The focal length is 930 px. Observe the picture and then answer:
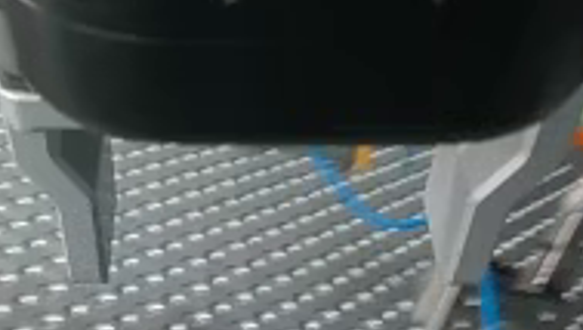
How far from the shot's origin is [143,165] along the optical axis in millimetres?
478

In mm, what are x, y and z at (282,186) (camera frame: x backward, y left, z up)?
(-505, 5, -12)

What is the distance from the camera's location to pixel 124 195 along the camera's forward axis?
0.445 metres

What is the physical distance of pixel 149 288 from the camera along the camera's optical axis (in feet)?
1.267

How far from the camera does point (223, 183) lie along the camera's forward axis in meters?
0.488

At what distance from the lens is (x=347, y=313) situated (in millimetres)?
416

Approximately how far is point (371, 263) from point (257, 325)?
0.312 ft

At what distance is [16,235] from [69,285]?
3.7 centimetres

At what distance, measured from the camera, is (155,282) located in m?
0.395

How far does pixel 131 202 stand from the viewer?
17.35 inches

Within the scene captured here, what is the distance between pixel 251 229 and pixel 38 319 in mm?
135

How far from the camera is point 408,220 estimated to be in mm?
515

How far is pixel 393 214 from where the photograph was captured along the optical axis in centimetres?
51.7

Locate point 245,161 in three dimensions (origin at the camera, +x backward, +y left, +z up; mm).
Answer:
(-516, 25, 2)

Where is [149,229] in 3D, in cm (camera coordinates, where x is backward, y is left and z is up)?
(-42.8, 6.6, -3.0)

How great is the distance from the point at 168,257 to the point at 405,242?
0.140 meters
